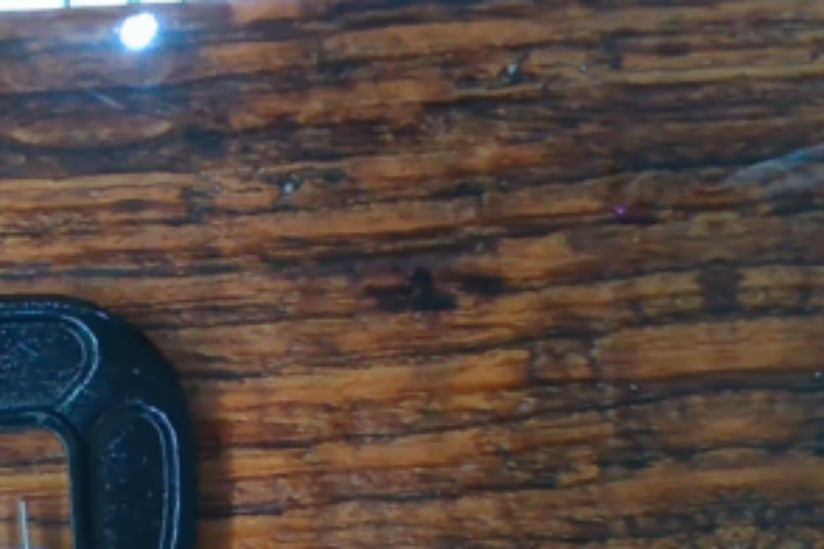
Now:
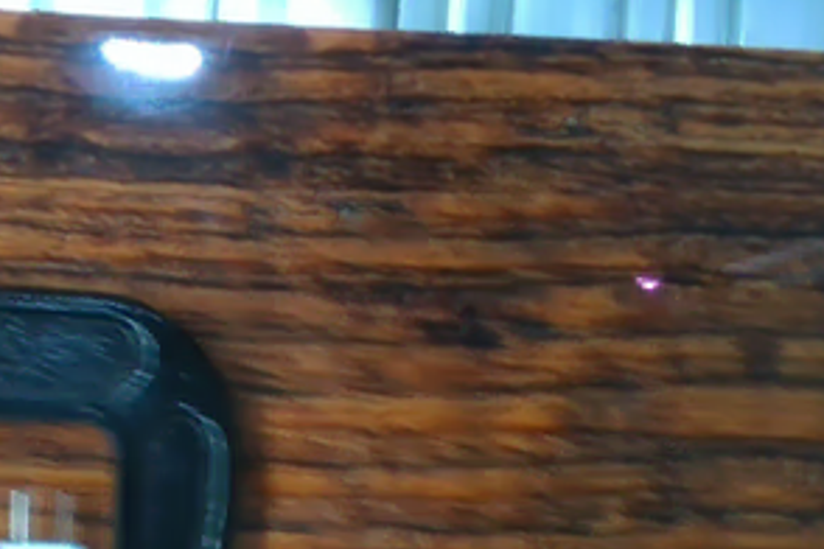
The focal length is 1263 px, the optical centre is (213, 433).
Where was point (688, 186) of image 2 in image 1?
[629, 123]
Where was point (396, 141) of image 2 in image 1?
[331, 107]
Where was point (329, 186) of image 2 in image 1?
[268, 161]
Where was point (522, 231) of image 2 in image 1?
[469, 186]
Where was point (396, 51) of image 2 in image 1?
[324, 15]
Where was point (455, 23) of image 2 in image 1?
out of view
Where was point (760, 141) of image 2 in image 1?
[700, 69]
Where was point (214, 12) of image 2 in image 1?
out of view
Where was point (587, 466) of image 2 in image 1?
[551, 419]
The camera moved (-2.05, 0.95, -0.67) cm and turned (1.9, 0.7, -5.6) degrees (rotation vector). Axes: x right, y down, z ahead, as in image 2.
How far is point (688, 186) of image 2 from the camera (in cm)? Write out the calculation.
Same point in image 1: (629, 123)
Lens distortion: small
With the camera's turn undone = (629, 123) rotated by (-1.9, -0.7, 5.6) degrees = (635, 209)
Disparity in x = 635 - 688 = -53 px
Pixels from centre = 635 - 213 = 422 px
Depth = (focal length * move right - pixels from centre * move ahead) / disparity = (1263 * (-2.05) - 422 * (-0.67)) / (-53) = (-2589.15 - (-282.74)) / (-53) = -2306.41 / (-53) = 43.5 cm
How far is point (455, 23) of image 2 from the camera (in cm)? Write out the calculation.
Same point in image 1: out of view, so can't triangulate
Depth by eye ~ 44.2 cm
